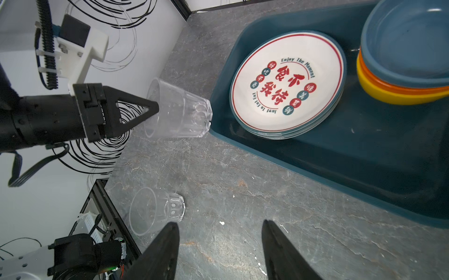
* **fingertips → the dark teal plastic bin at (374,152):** 259 mm.
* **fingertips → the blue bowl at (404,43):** 286 mm.
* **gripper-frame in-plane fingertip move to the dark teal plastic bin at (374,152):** Right: 224 mm, then down: 29 mm.
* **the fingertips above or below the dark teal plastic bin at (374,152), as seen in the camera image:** Below.
